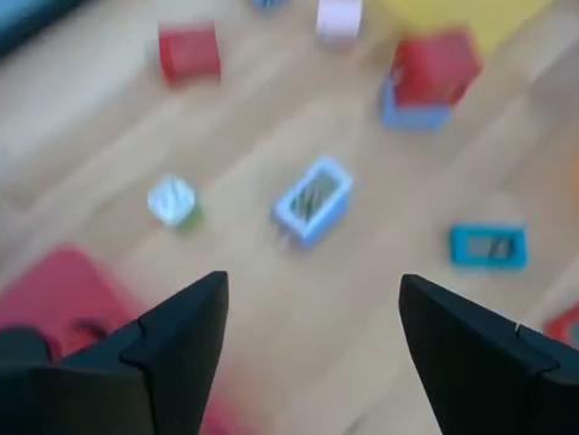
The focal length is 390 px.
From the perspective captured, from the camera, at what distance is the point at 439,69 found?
31.9 cm

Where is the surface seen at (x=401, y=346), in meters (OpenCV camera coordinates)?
(0.096, 0.111, 0.337)

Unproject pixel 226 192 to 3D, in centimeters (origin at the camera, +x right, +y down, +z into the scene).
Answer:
(-5.9, -2.3, 36.3)

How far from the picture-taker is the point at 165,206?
31.6cm

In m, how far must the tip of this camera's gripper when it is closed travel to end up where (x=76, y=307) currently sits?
0.228

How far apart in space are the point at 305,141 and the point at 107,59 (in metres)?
0.219

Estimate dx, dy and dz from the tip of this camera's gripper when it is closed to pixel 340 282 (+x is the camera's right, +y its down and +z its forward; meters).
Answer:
(0.039, 0.037, 0.239)

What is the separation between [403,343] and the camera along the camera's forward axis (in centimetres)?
33.8

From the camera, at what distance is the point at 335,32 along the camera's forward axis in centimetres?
39.7

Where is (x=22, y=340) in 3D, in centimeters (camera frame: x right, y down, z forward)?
(-15.9, 7.3, 22.4)

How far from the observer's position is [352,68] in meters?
0.408

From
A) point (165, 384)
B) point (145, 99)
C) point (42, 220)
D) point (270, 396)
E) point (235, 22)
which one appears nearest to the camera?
point (165, 384)

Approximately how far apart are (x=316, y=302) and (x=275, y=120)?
18.0 cm

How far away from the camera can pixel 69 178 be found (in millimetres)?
356

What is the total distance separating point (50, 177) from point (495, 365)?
392mm

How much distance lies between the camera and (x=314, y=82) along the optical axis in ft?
1.314

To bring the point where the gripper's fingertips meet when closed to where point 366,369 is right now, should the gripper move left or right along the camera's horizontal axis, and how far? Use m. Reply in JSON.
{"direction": "right", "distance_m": 0.058}

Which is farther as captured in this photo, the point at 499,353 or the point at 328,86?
the point at 328,86

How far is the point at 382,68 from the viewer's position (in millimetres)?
411

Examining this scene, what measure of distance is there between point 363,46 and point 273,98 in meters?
0.116

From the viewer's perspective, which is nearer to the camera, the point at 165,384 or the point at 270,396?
the point at 165,384

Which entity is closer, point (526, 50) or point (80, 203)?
point (80, 203)

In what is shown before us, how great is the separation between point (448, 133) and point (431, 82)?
0.303ft

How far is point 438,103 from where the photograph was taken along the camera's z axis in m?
0.349

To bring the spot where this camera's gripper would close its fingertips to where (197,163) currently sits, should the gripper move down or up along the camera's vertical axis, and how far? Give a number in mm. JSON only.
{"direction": "up", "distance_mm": 71}

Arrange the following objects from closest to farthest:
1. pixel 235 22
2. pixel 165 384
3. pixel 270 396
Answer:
pixel 165 384 < pixel 270 396 < pixel 235 22

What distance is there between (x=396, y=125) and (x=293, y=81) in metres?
0.112
